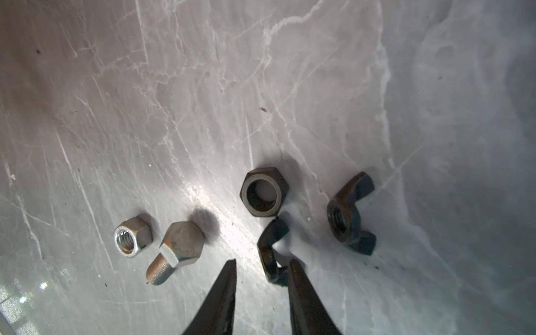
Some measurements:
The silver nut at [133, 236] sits 9.9cm from the gripper's fingertips.
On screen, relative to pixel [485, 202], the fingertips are lower.
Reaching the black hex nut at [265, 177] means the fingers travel 0.3cm right, 3.8cm up and 2.2cm forward.
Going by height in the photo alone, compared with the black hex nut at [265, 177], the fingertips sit lower.
